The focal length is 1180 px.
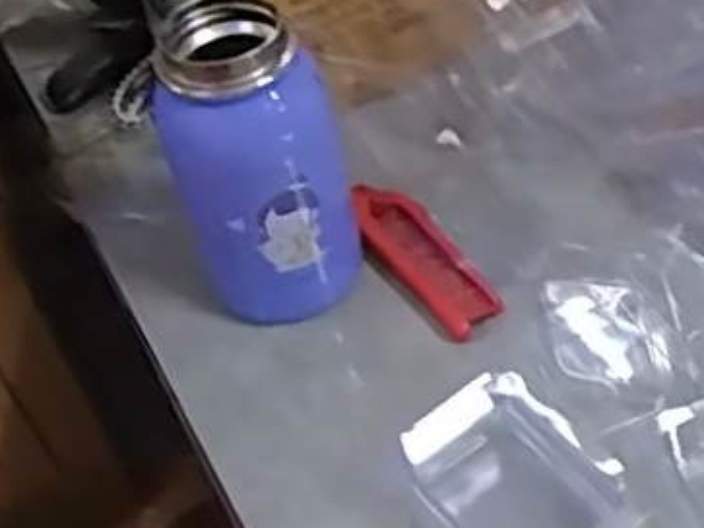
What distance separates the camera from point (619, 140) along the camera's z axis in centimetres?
58.9

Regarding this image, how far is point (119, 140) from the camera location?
27.11 inches

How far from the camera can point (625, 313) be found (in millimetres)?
514

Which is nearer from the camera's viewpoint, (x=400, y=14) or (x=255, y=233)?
(x=255, y=233)

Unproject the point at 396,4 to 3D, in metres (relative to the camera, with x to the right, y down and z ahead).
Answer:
(0.025, -0.143, 0.656)

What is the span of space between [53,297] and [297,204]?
58.9cm

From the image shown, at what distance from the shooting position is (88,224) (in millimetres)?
654

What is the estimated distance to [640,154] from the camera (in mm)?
583

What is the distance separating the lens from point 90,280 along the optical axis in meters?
1.046

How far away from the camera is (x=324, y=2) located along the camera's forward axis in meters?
0.634

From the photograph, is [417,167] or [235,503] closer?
[235,503]

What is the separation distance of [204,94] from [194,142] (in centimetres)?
2.1

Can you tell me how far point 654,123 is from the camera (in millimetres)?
581

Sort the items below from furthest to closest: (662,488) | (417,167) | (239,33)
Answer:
1. (417,167)
2. (239,33)
3. (662,488)

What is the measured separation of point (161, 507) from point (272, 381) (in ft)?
1.011

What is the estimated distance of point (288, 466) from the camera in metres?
0.508

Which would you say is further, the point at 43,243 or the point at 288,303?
the point at 43,243

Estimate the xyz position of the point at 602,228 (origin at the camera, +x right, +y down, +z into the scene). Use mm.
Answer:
(125, -18, 585)

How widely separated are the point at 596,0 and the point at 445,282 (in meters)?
0.170

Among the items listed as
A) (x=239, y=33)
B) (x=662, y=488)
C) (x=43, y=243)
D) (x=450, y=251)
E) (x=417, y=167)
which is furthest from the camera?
(x=43, y=243)

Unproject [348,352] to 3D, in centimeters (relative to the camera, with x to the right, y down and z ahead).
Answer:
(-0.2, 4.1, 54.9)

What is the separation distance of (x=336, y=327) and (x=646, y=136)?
0.596 ft

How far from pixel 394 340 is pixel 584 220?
12.1cm
